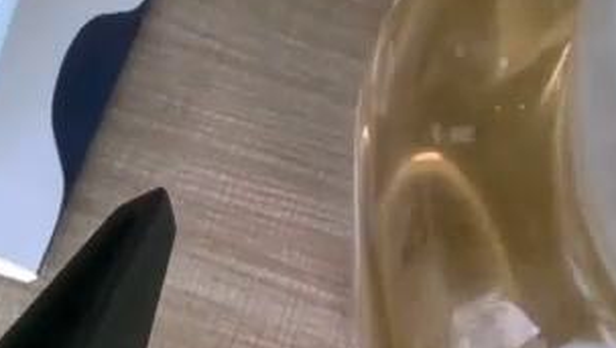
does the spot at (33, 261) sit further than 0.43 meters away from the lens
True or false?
False
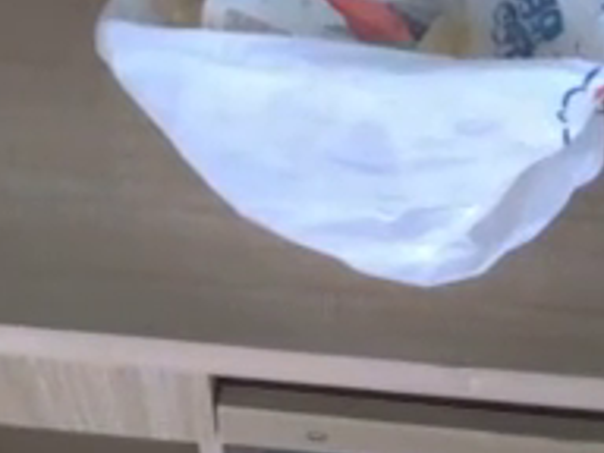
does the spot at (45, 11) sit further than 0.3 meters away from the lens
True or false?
True
